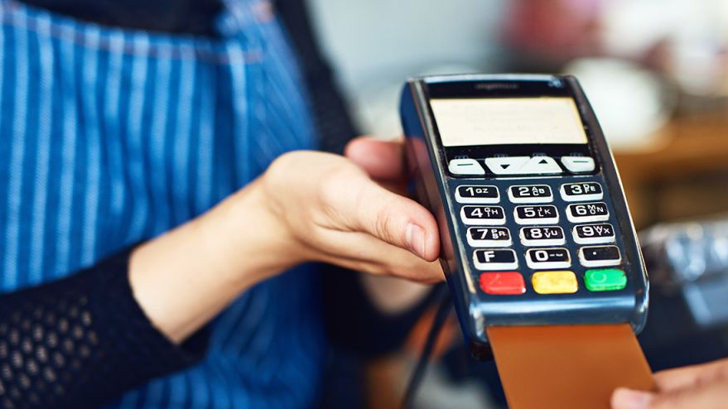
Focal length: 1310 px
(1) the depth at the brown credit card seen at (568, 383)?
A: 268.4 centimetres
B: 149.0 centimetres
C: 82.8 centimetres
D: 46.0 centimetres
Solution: D
